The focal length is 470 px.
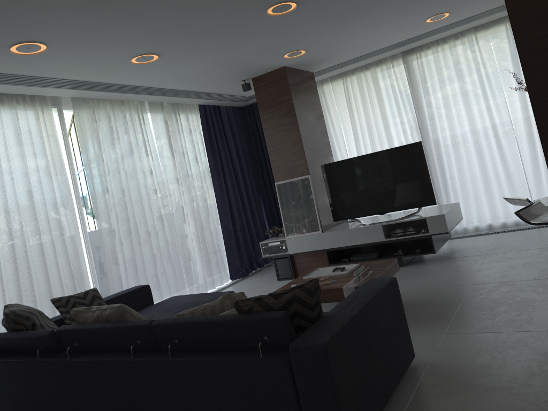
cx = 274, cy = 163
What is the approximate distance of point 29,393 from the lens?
294 centimetres

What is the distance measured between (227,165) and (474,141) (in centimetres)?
344

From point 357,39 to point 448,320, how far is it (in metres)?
3.19

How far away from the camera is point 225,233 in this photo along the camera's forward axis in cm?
672

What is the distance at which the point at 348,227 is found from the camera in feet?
18.3

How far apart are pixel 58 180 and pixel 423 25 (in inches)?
167

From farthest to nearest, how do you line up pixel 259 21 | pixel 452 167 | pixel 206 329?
pixel 452 167 > pixel 259 21 > pixel 206 329

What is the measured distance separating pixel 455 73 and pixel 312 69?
1847 millimetres

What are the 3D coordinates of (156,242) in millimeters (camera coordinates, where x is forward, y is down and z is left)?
(5627, 945, 1398)

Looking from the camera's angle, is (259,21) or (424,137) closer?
(259,21)

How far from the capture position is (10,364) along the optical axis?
3026 millimetres

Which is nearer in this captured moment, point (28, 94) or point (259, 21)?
point (259, 21)

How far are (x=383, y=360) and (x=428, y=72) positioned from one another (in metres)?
4.78

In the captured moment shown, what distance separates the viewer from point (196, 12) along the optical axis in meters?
3.53

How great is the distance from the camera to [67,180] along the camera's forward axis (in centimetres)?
486

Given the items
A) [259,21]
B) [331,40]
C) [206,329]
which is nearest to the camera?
[206,329]

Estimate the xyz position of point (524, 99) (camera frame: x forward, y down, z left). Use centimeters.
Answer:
(568, -76, -302)

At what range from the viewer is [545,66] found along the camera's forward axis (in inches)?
84.9

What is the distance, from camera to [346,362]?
1.99 m

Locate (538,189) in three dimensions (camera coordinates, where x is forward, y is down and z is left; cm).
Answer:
(572, 32, -320)

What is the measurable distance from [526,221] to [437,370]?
96 centimetres

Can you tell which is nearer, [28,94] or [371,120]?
[28,94]

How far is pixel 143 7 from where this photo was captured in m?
3.25
